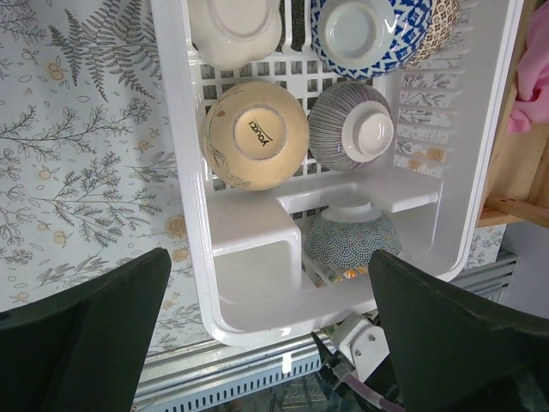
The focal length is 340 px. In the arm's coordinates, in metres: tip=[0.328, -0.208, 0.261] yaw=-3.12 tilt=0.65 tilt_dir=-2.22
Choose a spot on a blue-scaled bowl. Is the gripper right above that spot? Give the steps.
Blue-scaled bowl: at (364, 39)
Spot straight below the gripper: (207, 186)
Error right in the picture: about 0.156 m
Error up in the picture: about 0.105 m
Picture right, in the arm's axes = (cos(yaw), sin(yaw)) = (cos(-3.12), sin(-3.12)) = (-1.000, -0.022)
Picture up, in the arm's axes = (-sin(yaw), cos(yaw)) = (0.022, -1.000)
Move = error right * picture right + error up * picture up = 0.156 * (-1.000, -0.022) + 0.105 * (0.022, -1.000) = (-0.154, -0.108) m
Target = tip + move = (0.328, -0.208) + (-0.154, -0.108) = (0.174, -0.316) m
Distance to move = sqrt((-0.154)^2 + (-0.108)^2) = 0.188 m
Lined up (within 0.02 m)? 0.188 >= 0.02, so no
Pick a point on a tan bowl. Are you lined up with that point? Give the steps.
Tan bowl: at (254, 142)
Spot straight below the gripper: (207, 186)
Error right in the picture: about 0.057 m
Error up in the picture: about 0.019 m
Picture right, in the arm's axes = (cos(yaw), sin(yaw)) = (cos(-3.12), sin(-3.12)) = (-1.000, -0.022)
Picture up, in the arm's axes = (-sin(yaw), cos(yaw)) = (0.022, -1.000)
Move = error right * picture right + error up * picture up = 0.057 * (-1.000, -0.022) + 0.019 * (0.022, -1.000) = (-0.057, -0.020) m
Target = tip + move = (0.328, -0.208) + (-0.057, -0.020) = (0.271, -0.228) m
Distance to move = sqrt((-0.057)^2 + (-0.020)^2) = 0.060 m
Lined up (within 0.02 m)? 0.060 >= 0.02, so no
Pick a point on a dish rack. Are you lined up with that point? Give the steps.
Dish rack: at (260, 296)
Spot straight below the gripper: (207, 186)
Error right in the picture: about 0.055 m
Error up in the picture: about -0.137 m
Picture right, in the arm's axes = (cos(yaw), sin(yaw)) = (cos(-3.12), sin(-3.12)) = (-1.000, -0.022)
Picture up, in the arm's axes = (-sin(yaw), cos(yaw)) = (0.022, -1.000)
Move = error right * picture right + error up * picture up = 0.055 * (-1.000, -0.022) + (-0.137) * (0.022, -1.000) = (-0.058, 0.136) m
Target = tip + move = (0.328, -0.208) + (-0.058, 0.136) = (0.270, -0.072) m
Distance to move = sqrt((-0.058)^2 + 0.136^2) = 0.148 m
Lined up (within 0.02 m)? 0.148 >= 0.02, so no
